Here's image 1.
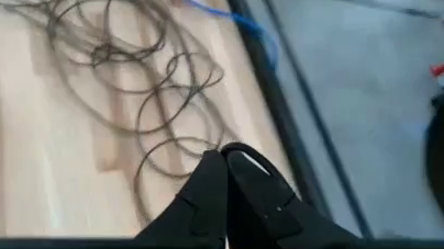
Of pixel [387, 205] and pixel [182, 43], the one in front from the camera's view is pixel [182, 43].
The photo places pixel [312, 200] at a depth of 41.9 cm.
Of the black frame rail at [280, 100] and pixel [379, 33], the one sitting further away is pixel [379, 33].
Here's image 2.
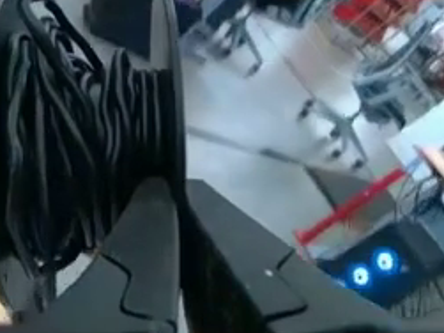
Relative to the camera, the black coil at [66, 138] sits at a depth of 11.8 cm.
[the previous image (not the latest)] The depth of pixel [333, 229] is 6.3 cm.
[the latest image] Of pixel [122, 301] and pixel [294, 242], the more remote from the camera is pixel [294, 242].
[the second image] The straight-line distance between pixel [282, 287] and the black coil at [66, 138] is 6.7 cm.
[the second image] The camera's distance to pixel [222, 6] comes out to 327.5 cm.
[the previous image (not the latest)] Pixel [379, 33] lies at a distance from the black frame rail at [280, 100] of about 235.7 cm.
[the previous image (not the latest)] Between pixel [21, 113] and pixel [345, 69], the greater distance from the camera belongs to pixel [345, 69].
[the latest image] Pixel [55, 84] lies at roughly 11.7 cm from the camera.
